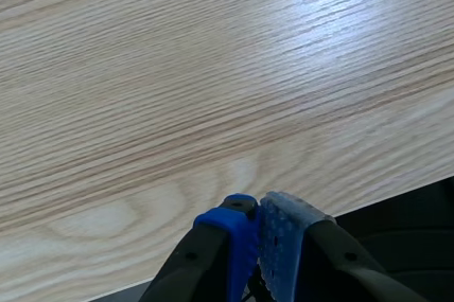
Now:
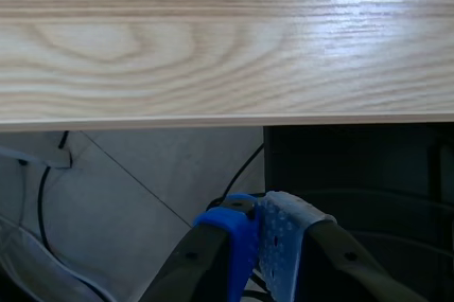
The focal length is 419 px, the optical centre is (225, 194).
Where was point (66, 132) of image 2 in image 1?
hidden
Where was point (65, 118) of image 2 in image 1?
[94, 296]
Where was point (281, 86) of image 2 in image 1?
hidden
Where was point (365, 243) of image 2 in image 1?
[404, 273]
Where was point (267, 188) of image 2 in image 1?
hidden
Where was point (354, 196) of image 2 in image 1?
[378, 232]
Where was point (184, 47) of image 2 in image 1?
[176, 203]
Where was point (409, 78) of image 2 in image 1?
[383, 165]
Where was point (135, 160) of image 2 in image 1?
hidden
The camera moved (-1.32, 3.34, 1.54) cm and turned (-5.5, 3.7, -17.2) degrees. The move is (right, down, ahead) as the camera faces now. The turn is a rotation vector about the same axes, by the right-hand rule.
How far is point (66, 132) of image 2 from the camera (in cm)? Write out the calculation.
Same point in image 1: hidden, so can't triangulate
Depth ~ 87.4 cm
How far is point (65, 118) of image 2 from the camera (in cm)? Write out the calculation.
Same point in image 1: (94, 296)
Lens distortion: small
With the camera's turn undone = (94, 296) rotated by (5.5, -3.7, 17.2) degrees = (47, 209)
Shift in y = 209 - 118 = 91 px
Pixels from centre = 209 - 194 = 15 px
Depth = (focal length * move down - pixels from centre * move ahead) / shift = (419 * 3.34 - 15 * 1.54) / 91 = (1399.46 - 23.1) / 91 = 1376.36 / 91 = 15.1 cm
